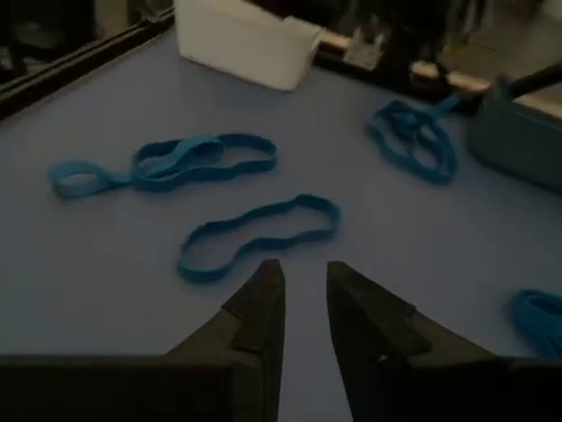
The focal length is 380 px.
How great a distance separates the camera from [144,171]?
34.0cm

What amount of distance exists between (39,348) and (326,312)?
188mm

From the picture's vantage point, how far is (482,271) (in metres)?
0.352

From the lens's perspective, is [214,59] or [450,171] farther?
[214,59]

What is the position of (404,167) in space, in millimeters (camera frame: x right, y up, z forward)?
(145, 51, 448)

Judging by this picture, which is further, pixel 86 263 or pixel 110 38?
pixel 110 38

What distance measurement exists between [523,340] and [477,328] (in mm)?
40

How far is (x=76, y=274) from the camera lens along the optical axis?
25.9 cm

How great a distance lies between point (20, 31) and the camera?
198.3 cm

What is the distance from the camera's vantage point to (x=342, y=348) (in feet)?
0.296

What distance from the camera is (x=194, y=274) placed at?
271 mm

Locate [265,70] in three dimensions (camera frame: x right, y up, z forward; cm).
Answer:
(-2.1, 18.0, 49.0)

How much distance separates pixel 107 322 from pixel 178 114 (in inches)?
10.29

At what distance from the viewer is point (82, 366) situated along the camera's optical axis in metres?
0.035

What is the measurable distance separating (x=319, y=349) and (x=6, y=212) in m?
0.255

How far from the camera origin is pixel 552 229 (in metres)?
0.426

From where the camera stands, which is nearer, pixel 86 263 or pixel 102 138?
pixel 86 263
